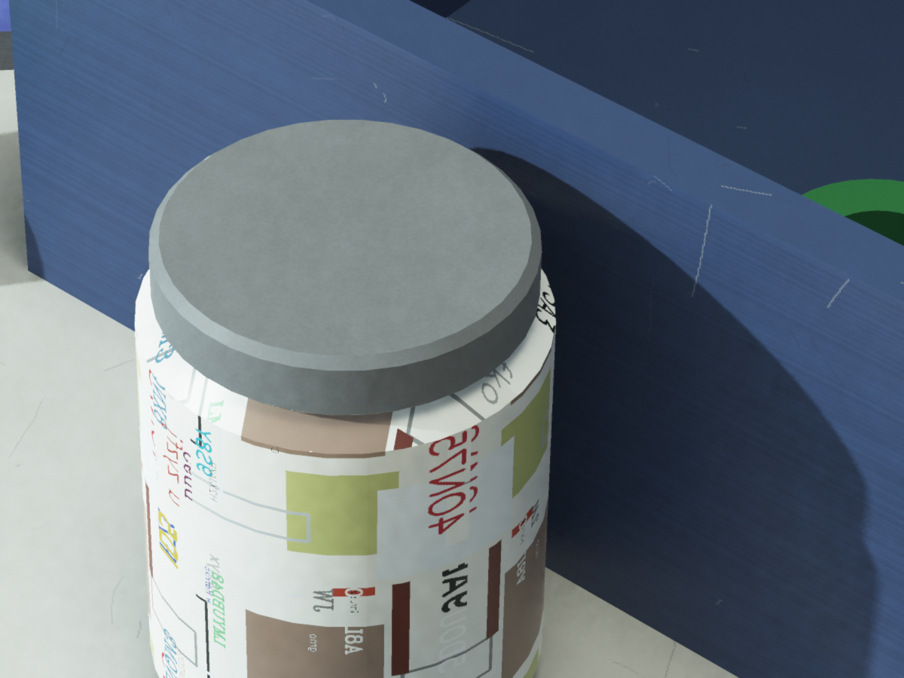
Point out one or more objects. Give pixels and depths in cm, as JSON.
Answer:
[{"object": "jar", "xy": [345, 410], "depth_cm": 74.1}]

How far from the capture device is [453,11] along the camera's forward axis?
1006 millimetres

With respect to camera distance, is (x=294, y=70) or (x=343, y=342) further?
(x=294, y=70)

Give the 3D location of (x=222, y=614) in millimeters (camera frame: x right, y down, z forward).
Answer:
(-46, 55, 782)

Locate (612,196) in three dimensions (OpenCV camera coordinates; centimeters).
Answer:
(3.2, -2.8, 78.0)

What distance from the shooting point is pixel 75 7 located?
0.864 metres

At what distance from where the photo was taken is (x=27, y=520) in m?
0.866

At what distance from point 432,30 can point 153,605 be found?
13.1 centimetres

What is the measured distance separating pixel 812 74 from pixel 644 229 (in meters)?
0.221

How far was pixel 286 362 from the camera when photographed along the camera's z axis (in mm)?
736

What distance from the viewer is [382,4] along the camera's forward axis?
0.810 metres

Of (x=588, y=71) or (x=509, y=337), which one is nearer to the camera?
(x=509, y=337)

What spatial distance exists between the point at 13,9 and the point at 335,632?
0.603 ft

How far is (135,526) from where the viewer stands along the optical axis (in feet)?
2.837

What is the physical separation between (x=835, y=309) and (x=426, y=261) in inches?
3.11

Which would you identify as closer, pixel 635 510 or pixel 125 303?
pixel 635 510

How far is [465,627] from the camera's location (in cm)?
78.5

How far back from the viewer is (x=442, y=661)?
788 mm
